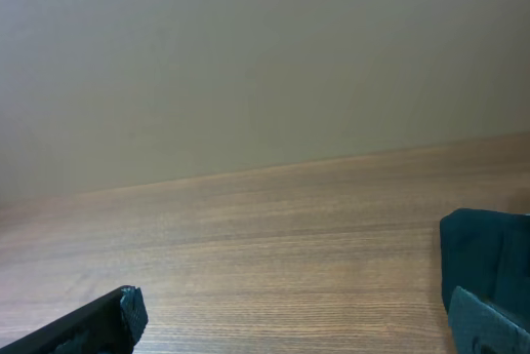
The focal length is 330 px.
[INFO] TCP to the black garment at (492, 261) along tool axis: 16 centimeters
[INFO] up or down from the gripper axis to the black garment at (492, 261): down
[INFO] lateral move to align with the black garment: right 17 centimeters
